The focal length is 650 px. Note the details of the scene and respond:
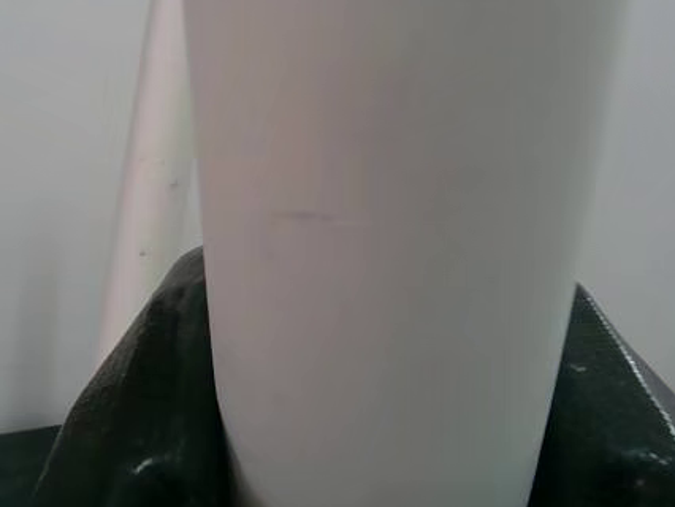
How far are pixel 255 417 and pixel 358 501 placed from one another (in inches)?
0.47

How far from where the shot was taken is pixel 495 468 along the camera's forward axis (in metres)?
0.060

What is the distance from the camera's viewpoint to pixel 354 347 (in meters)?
0.054

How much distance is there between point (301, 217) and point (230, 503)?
0.099ft

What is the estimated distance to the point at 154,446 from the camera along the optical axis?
55mm

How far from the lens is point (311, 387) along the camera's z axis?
0.183ft

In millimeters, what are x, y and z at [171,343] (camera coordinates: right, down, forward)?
(-16, 9, 63)

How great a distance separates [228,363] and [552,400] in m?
0.031

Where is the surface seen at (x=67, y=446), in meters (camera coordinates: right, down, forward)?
(-0.024, 0.017, 0.057)

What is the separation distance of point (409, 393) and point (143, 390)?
0.079ft

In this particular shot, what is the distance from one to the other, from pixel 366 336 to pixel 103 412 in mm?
25

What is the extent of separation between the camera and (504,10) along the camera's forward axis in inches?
2.23

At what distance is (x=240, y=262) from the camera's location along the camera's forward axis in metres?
0.056

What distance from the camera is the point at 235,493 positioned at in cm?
6.4

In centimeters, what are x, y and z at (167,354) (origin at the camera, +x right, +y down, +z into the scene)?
(-1.7, 1.0, 6.1)

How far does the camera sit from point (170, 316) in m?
0.065

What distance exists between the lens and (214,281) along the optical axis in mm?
60

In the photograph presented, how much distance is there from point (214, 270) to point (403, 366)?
0.063 ft
